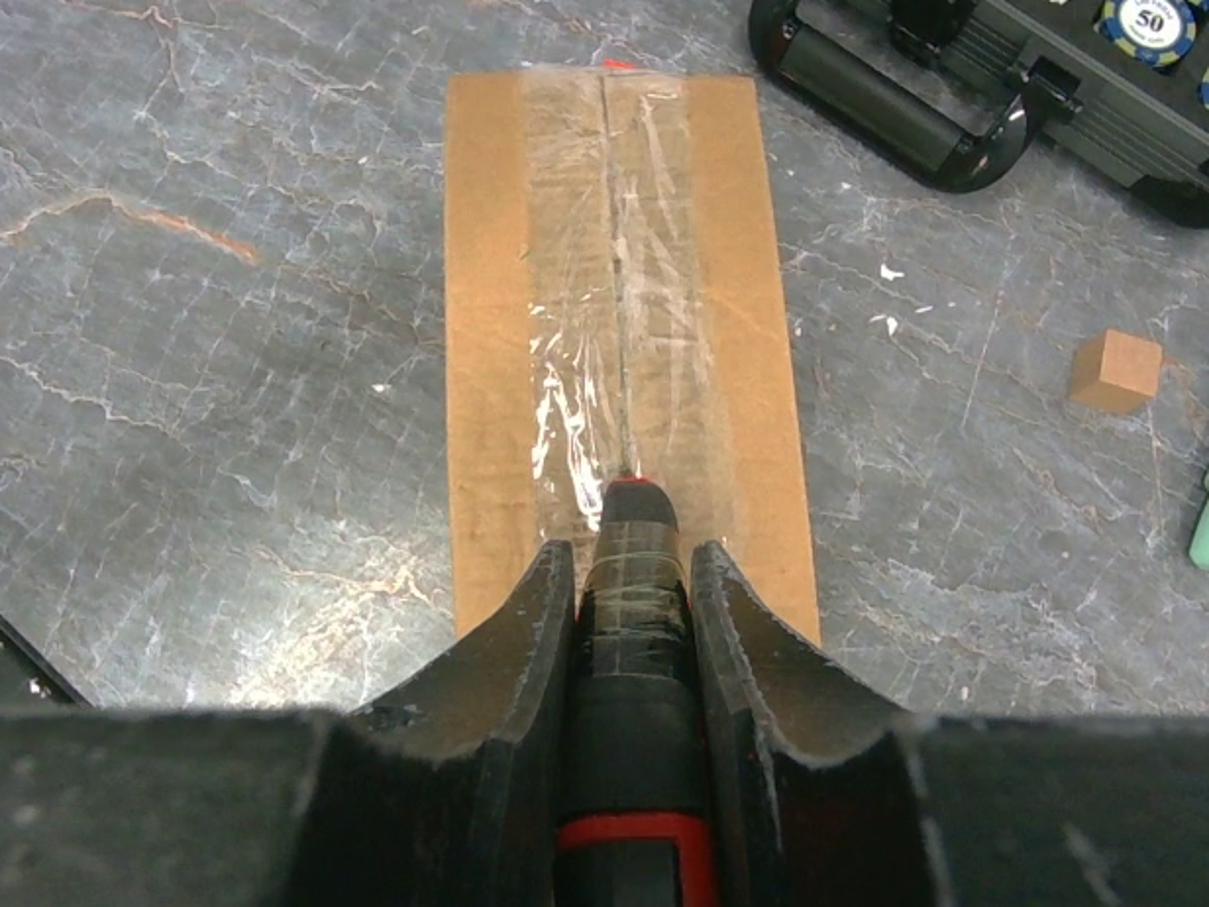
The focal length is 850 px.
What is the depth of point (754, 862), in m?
0.071
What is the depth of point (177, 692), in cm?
31.9
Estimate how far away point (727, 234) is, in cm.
24.7
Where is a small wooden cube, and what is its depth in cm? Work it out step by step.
Pixel: (1117, 360)
Endpoints: (1107, 409), (1125, 334)
Size in the image = √((1125 - 1107)² + (409 - 334)²) = 77 px
Real size ≈ 3.2 cm
Depth = focal length · real size / size in the image = 850 · 3.2 / 77 = 35.3 cm
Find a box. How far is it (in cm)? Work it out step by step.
Pixel: (613, 297)
Endpoints: (446, 365), (787, 351)
Size in the image = √((787 - 446)² + (365 - 351)²) = 341 px
Real size ≈ 9.6 cm
Depth = focal length · real size / size in the image = 850 · 9.6 / 341 = 23.9 cm
